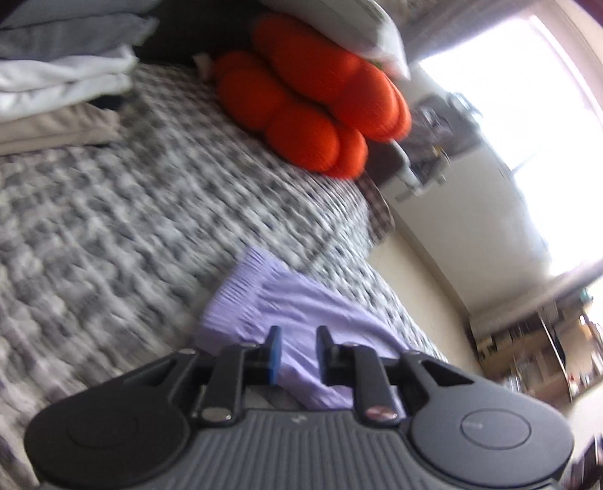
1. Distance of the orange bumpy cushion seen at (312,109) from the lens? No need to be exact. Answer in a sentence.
The range from the camera to the orange bumpy cushion seen at (312,109) is 42 cm.
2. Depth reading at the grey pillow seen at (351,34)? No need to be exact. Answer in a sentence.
The grey pillow seen at (351,34) appears at a camera distance of 30 cm.
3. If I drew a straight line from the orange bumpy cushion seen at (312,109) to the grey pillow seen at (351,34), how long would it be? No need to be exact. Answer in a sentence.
In the real scene, the orange bumpy cushion seen at (312,109) and the grey pillow seen at (351,34) are separated by 15 cm, point to point.
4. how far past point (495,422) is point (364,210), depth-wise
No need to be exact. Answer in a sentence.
The distance from the camera to point (364,210) minus the distance to point (495,422) comes out to 58 cm.
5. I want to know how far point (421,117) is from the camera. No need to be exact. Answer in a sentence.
From the look of it, point (421,117) is 130 cm from the camera.
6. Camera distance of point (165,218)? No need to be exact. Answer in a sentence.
Point (165,218) is at a depth of 23 cm.
